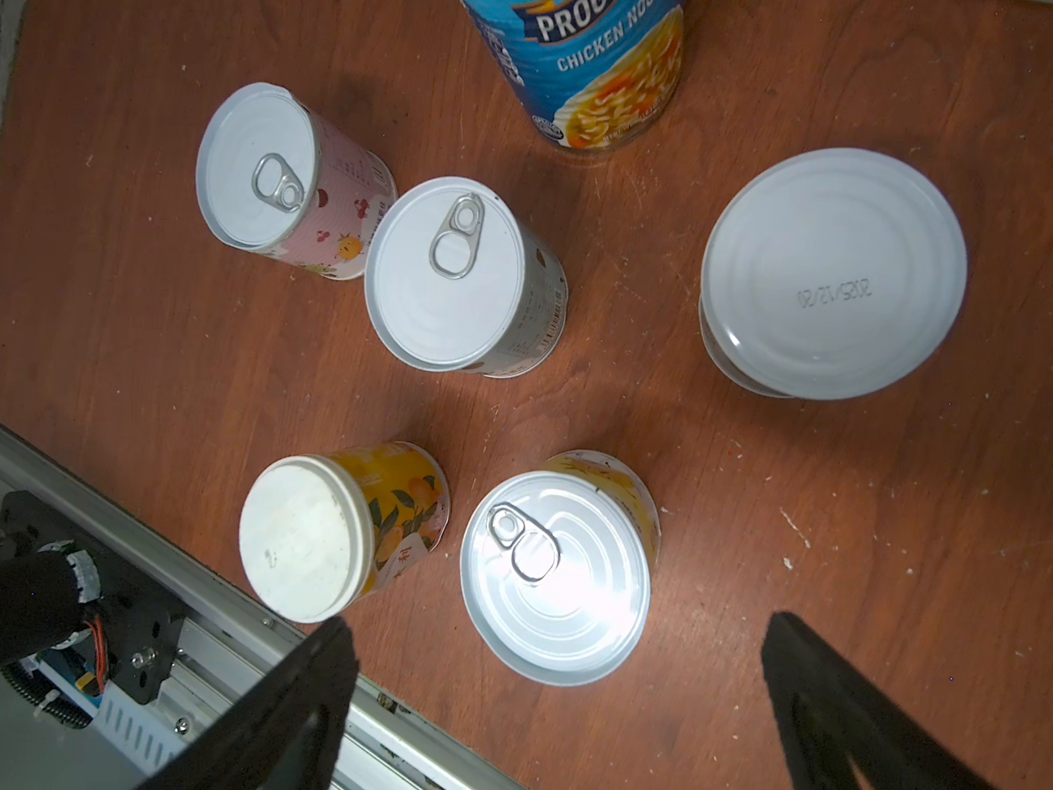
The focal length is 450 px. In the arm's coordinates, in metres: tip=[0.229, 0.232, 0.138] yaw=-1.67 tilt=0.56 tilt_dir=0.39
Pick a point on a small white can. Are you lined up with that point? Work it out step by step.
Small white can: at (462, 278)
Going straight down, the gripper lands at: (608, 538)
Gap right in the picture ≈ -0.060 m
Gap up in the picture ≈ 0.094 m
Picture right, in the arm's axes = (cos(yaw), sin(yaw)) = (cos(-1.67), sin(-1.67)) = (-0.099, -0.995)
Picture up, in the arm's axes = (-sin(yaw), cos(yaw)) = (0.995, -0.099)
Move = gap right × picture right + gap up × picture up = -0.060 × (-0.099, -0.995) + 0.094 × (0.995, -0.099) = (0.099, 0.050) m
New position = tip + move = (0.229, 0.232) + (0.099, 0.050) = (0.328, 0.282) m
Length of the move = √(0.099² + 0.050²) = 0.111 m
Lined up (within 0.02 m)? 0.111 ≥ 0.02, so no
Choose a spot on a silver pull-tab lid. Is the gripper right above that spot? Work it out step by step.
Silver pull-tab lid: at (462, 224)
Going straight down, the gripper lands at: (608, 538)
Gap right in the picture ≈ -0.060 m
Gap up in the picture ≈ 0.116 m
Picture right, in the arm's axes = (cos(yaw), sin(yaw)) = (cos(-1.67), sin(-1.67)) = (-0.099, -0.995)
Picture up, in the arm's axes = (-sin(yaw), cos(yaw)) = (0.995, -0.099)
Move = gap right × picture right + gap up × picture up = -0.060 × (-0.099, -0.995) + 0.116 × (0.995, -0.099) = (0.121, 0.048) m
New position = tip + move = (0.229, 0.232) + (0.121, 0.048) = (0.350, 0.280) m
Length of the move = √(0.121² + 0.048²) = 0.130 m
Lined up (within 0.02 m)? 0.130 ≥ 0.02, so no
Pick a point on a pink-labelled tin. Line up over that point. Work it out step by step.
Pink-labelled tin: at (295, 196)
Going straight down, the gripper lands at: (608, 538)
Gap right in the picture ≈ -0.147 m
Gap up in the picture ≈ 0.137 m
Picture right, in the arm's axes = (cos(yaw), sin(yaw)) = (cos(-1.67), sin(-1.67)) = (-0.099, -0.995)
Picture up, in the arm's axes = (-sin(yaw), cos(yaw)) = (0.995, -0.099)
Move = gap right × picture right + gap up × picture up = -0.147 × (-0.099, -0.995) + 0.137 × (0.995, -0.099) = (0.151, 0.133) m
New position = tip + move = (0.229, 0.232) + (0.151, 0.133) = (0.380, 0.365) m
Length of the move = √(0.151² + 0.133²) = 0.201 m
Already lined up (within 0.02 m)? 0.201 ≥ 0.02, so no
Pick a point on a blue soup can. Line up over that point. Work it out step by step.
Blue soup can: at (586, 56)
Going straight down, the gripper lands at: (608, 538)
Gap right in the picture ≈ -0.005 m
Gap up in the picture ≈ 0.164 m
Picture right, in the arm's axes = (cos(yaw), sin(yaw)) = (cos(-1.67), sin(-1.67)) = (-0.099, -0.995)
Picture up, in the arm's axes = (-sin(yaw), cos(yaw)) = (0.995, -0.099)
Move = gap right × picture right + gap up × picture up = -0.005 × (-0.099, -0.995) + 0.164 × (0.995, -0.099) = (0.164, -0.011) m
New position = tip + move = (0.229, 0.232) + (0.164, -0.011) = (0.393, 0.221) m
Length of the move = √(0.164² + (-0.011)²) = 0.164 m
Already lined up (within 0.02 m)? 0.164 ≥ 0.02, so no
